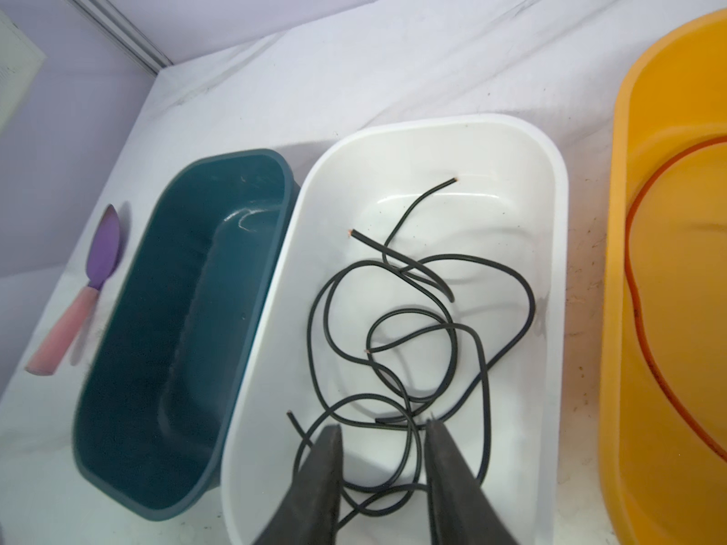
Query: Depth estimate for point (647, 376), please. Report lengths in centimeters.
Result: 15.2 cm
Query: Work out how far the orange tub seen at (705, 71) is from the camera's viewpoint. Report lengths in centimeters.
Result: 14.6 cm
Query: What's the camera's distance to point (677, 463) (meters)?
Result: 0.139 m
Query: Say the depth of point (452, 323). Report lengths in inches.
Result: 7.9 in
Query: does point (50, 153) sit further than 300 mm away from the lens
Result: Yes
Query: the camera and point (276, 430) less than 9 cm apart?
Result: No
